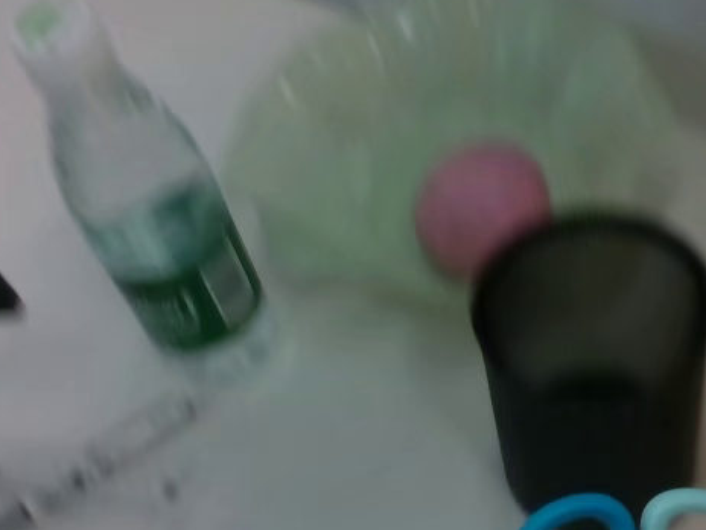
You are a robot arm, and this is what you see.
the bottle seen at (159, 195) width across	0.055 m
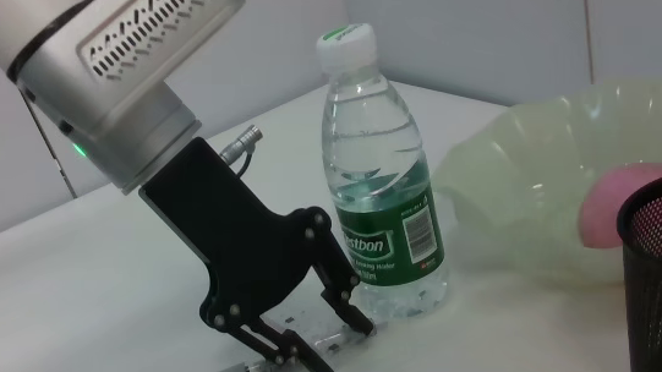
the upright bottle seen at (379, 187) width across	0.058 m
